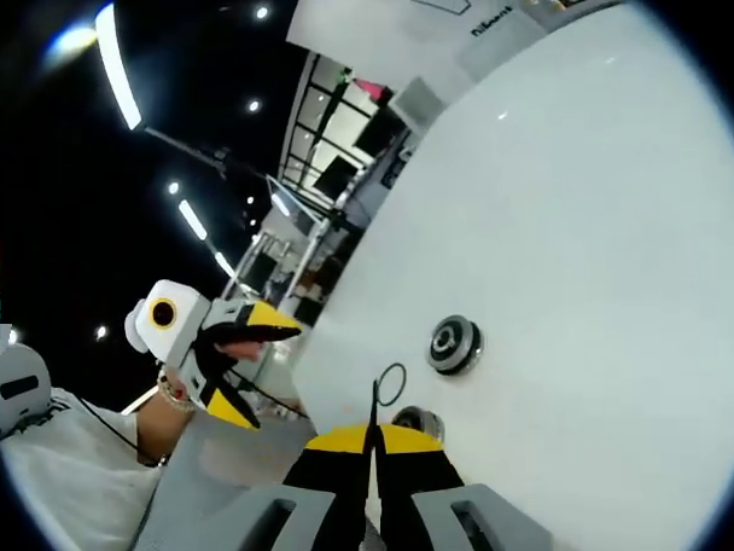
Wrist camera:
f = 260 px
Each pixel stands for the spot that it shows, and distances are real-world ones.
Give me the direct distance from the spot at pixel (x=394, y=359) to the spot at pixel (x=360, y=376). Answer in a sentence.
The distance from the spot at pixel (x=394, y=359) to the spot at pixel (x=360, y=376) is 6.2 cm.

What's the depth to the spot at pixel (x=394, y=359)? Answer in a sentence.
Along the camera's viewing axis, the spot at pixel (x=394, y=359) is 24.9 cm out.

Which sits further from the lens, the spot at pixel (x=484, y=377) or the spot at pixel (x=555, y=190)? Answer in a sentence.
Of the two, the spot at pixel (x=555, y=190) and the spot at pixel (x=484, y=377), the farther is the spot at pixel (x=555, y=190).

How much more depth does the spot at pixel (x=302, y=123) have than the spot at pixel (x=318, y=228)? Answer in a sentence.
Seen from the camera, the spot at pixel (x=302, y=123) lies further off than the spot at pixel (x=318, y=228) by about 272.1 cm.

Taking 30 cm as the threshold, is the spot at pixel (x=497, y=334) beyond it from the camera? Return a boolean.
false

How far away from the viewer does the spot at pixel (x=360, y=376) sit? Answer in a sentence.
The photo places the spot at pixel (x=360, y=376) at a depth of 28.7 cm.

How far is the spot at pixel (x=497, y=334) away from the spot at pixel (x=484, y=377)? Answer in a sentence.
Taking depth into account, the spot at pixel (x=497, y=334) and the spot at pixel (x=484, y=377) are 3.1 cm apart.

